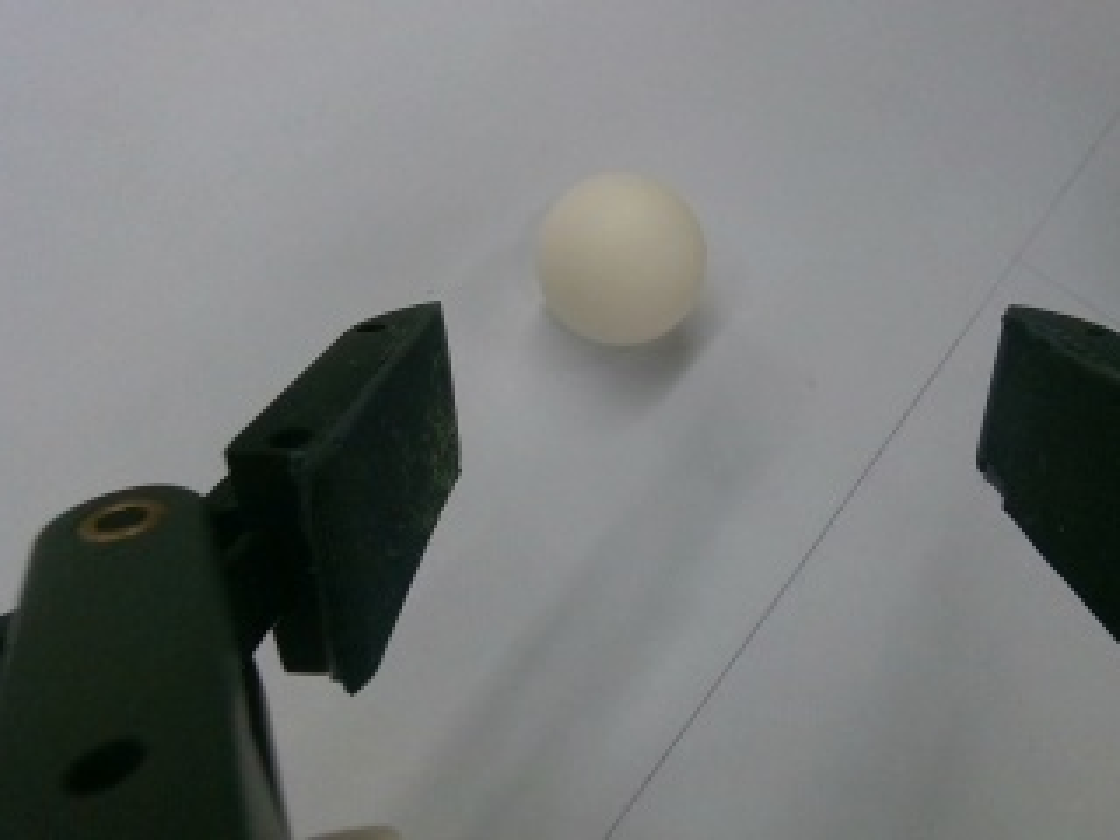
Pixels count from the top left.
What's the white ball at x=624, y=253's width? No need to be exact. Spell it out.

Four centimetres

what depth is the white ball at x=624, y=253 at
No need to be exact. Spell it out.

Sixteen centimetres

